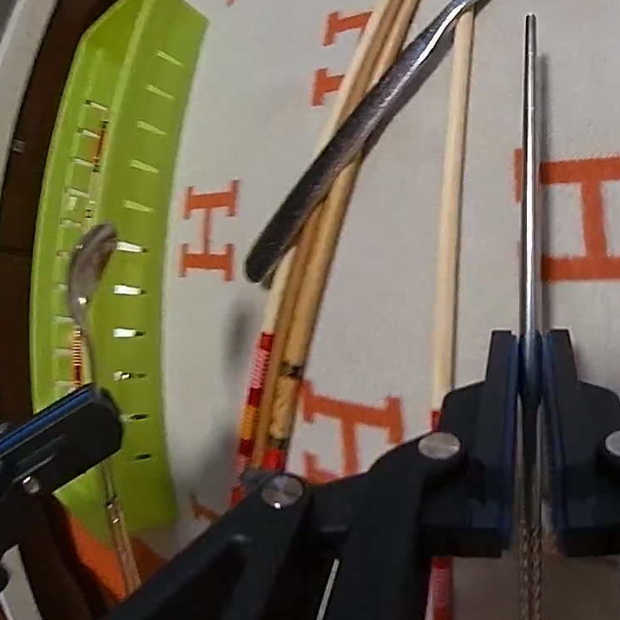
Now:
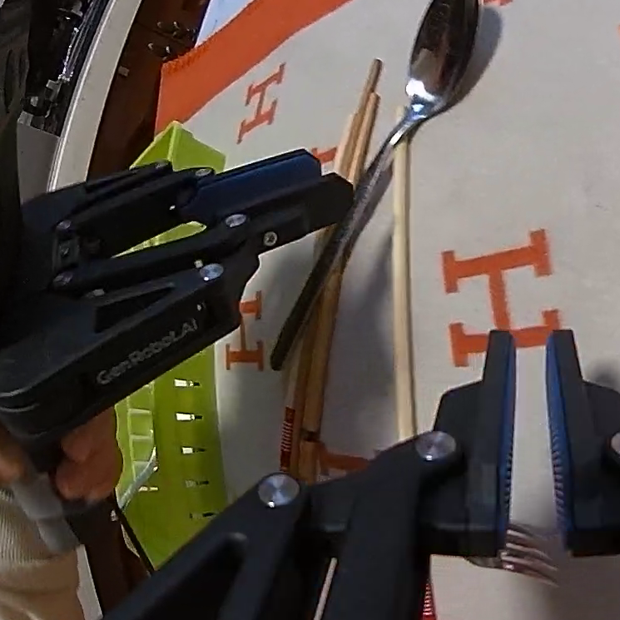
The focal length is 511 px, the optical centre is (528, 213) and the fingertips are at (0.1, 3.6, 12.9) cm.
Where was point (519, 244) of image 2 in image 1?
out of view
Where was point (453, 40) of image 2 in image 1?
out of view
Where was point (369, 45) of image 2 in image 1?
out of view
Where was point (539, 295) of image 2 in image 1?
out of view
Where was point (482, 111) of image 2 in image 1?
out of view
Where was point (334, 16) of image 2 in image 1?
out of view
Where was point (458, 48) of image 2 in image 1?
out of view
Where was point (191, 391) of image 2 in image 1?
[136, 301]
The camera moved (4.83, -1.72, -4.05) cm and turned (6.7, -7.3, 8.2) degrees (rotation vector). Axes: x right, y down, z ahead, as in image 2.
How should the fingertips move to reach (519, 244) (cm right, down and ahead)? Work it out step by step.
Same point in image 1: out of view, so can't triangulate
Depth by eye ~ 18.3 cm
Right of the camera = (x - centre x) * depth / focal length = (519 - 528) * 18.3 / 511 = -0.3 cm
Down from the camera = (y - centre y) * depth / focal length = (244 - 213) * 18.3 / 511 = 1.1 cm
Offset = (right, down, depth) - fingertips = (-0.3, 1.1, 18.3) - (0.1, 3.6, 12.9) = (-0.4, -2.5, 5.4) cm
Between the fingers? no
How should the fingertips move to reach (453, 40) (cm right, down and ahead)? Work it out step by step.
Same point in image 1: out of view, so can't triangulate
Depth by eye ~ 20.2 cm
Right of the camera ~ -3.1 cm
Down from the camera ~ -7.2 cm
Offset = (right, down, depth) - fingertips = (-3.1, -7.2, 20.2) - (0.1, 3.6, 12.9) = (-3.2, -10.8, 7.3) cm
Between the fingers? no
